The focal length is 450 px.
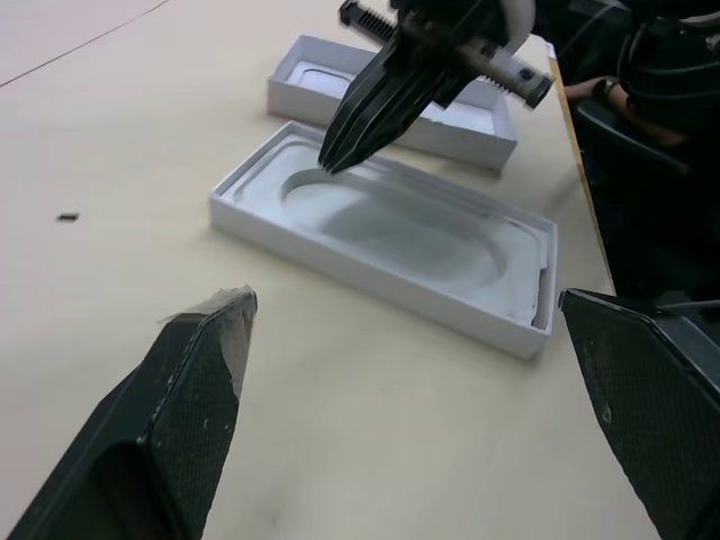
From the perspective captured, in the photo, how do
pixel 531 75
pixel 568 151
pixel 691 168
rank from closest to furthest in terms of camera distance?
1. pixel 531 75
2. pixel 568 151
3. pixel 691 168

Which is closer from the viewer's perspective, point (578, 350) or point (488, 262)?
point (578, 350)

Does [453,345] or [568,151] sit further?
[568,151]

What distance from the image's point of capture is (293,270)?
232 mm

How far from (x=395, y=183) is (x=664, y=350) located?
233mm

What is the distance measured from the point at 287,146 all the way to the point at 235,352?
0.23m

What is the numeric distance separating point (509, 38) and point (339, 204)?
0.422ft

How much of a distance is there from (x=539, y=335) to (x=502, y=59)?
13.5cm

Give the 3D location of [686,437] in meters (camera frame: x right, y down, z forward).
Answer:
(0.047, 0.024, 0.063)

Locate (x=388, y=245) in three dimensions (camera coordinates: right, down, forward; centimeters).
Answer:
(1.7, -1.5, 26.1)

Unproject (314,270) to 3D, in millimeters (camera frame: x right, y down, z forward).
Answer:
(-24, 0, 235)

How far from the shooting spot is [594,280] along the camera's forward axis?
28.7 centimetres

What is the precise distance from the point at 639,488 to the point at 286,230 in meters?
0.18

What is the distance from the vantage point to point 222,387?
0.08 m

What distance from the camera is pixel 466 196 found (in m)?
0.29

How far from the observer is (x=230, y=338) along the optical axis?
0.08 metres

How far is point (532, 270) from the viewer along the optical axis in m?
0.26

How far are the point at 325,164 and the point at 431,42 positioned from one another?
7.7 cm

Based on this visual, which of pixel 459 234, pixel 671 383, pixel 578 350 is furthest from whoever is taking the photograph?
pixel 459 234

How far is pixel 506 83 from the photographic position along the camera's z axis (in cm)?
21.1

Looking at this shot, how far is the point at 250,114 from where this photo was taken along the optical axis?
333mm

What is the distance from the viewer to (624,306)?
0.261 feet

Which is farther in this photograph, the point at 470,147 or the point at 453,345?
the point at 470,147
